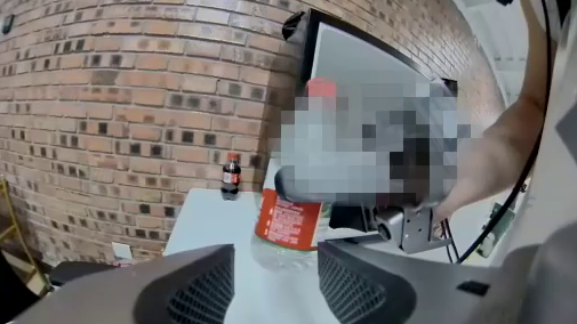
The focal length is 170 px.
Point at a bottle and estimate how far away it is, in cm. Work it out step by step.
Location: (232, 171)
Edges: (229, 198), (234, 153)
Apparent span = sqrt((234 - 229)^2 + (198 - 153)^2) = 45 px
Actual span ≈ 15.0 cm
Depth = focal length * actual span / apparent span = 170 * 15.0 / 45 = 56.7 cm
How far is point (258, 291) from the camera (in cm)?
25.8
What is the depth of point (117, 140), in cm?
48.6
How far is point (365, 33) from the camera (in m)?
0.263
